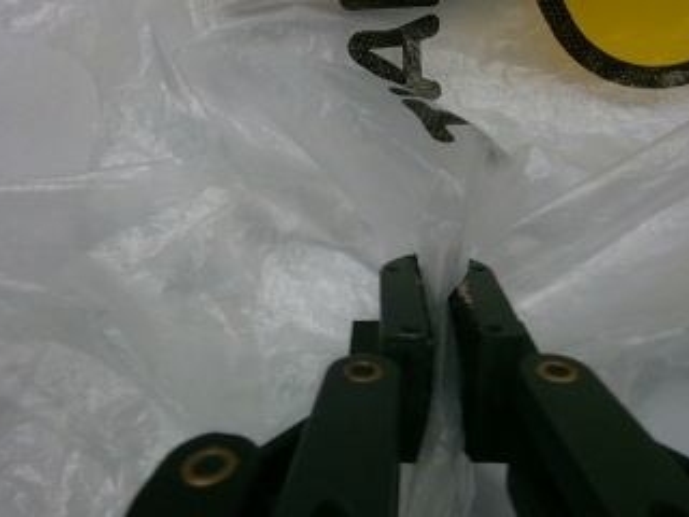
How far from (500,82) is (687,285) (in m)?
0.083

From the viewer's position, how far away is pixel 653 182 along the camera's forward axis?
0.119 metres

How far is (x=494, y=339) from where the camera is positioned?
0.072 metres

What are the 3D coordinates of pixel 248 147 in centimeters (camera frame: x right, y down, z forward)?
(-2.9, -3.5, 14.9)

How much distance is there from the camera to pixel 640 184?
11.9cm

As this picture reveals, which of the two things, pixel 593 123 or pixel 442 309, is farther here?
pixel 593 123

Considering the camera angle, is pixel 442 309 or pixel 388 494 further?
pixel 442 309

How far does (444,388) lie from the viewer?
0.271ft

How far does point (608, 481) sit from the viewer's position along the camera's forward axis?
0.156 ft

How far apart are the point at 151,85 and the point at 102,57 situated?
0.076 ft

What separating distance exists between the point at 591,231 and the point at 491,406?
0.066 m

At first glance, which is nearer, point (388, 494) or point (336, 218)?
point (388, 494)

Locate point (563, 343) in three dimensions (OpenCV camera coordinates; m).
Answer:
(0.051, 0.020, 0.104)

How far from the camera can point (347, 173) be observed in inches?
5.74

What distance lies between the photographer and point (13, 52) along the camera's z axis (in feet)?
0.549

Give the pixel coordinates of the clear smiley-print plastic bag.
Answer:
(199,216)

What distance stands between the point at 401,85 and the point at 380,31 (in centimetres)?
2.3

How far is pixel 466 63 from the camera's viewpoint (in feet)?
0.503
